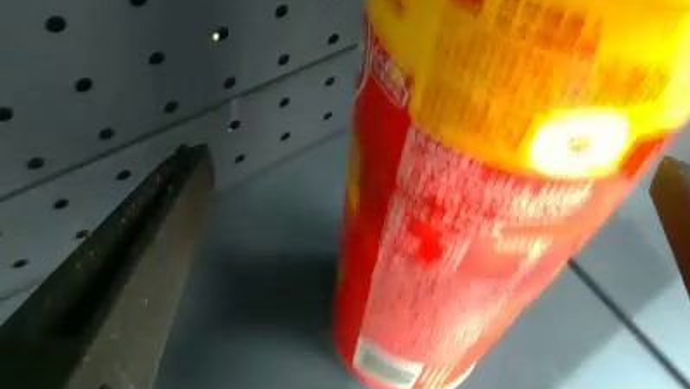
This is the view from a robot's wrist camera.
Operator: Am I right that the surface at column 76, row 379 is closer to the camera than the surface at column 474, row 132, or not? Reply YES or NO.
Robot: YES.
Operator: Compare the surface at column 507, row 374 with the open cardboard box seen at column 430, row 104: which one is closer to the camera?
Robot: I can't tell, because I don't see any open cardboard box.
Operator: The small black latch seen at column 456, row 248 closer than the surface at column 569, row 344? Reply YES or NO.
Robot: I can't tell, because I don't see any small black latch.
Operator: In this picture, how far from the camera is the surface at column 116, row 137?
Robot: 20.3 cm from the camera.
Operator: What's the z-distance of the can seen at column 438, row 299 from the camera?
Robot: Estimated at 14.0 cm.
